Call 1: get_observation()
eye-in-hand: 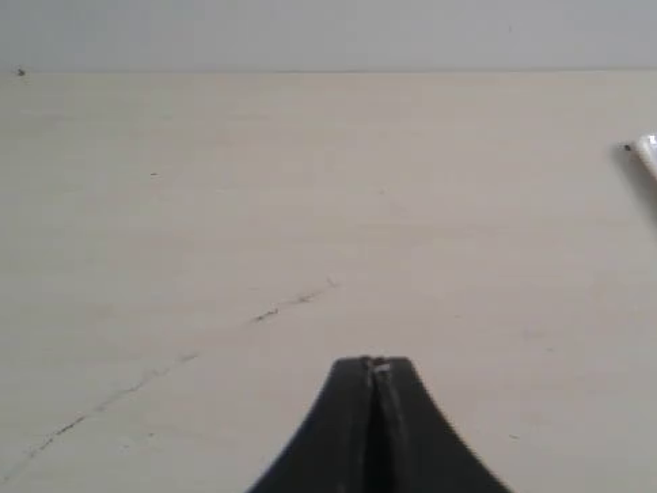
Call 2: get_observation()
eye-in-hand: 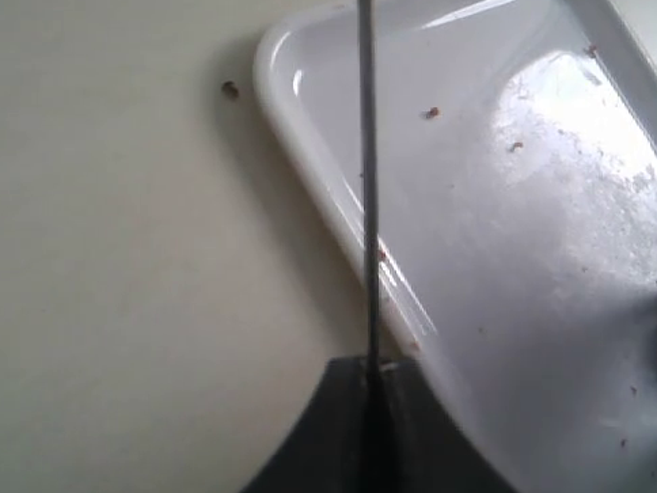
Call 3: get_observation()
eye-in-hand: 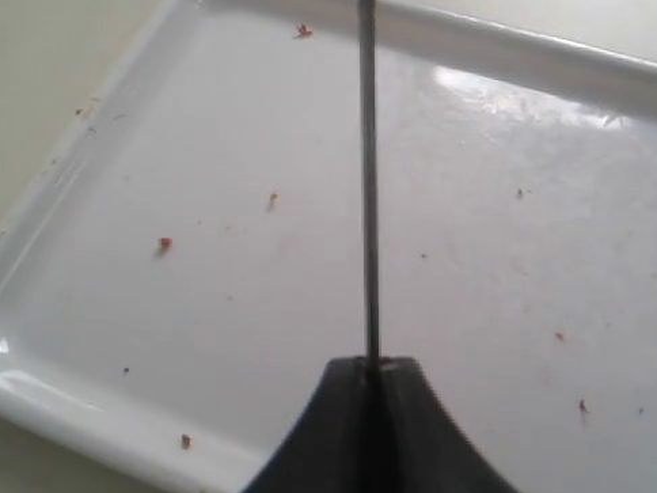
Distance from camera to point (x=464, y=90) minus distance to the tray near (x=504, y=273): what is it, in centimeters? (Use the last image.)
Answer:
3.4 cm
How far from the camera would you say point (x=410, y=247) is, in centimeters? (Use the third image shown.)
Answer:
22.0 cm
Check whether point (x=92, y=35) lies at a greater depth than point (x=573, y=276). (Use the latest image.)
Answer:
yes
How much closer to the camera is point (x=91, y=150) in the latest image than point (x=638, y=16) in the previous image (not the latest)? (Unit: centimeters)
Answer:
8.4 cm
